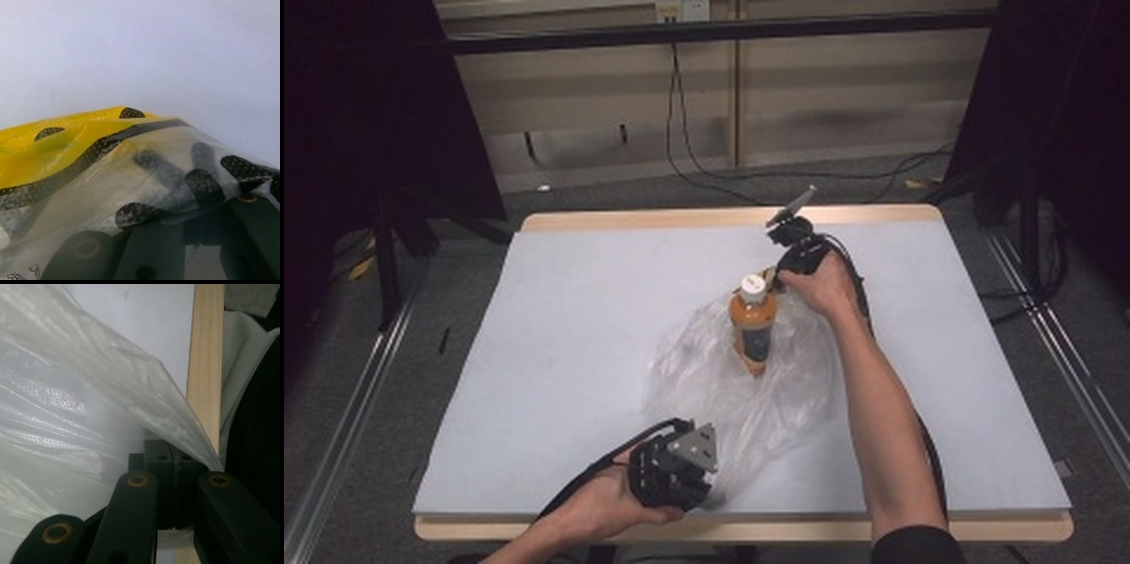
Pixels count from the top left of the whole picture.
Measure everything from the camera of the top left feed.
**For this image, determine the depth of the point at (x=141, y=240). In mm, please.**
56 mm

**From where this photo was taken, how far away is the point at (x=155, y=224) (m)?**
0.061 m

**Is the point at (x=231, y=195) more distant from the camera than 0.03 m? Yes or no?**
Yes

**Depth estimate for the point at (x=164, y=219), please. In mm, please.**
63 mm

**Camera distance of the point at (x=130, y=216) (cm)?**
6.6 cm

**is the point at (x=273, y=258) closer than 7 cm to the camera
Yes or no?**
Yes

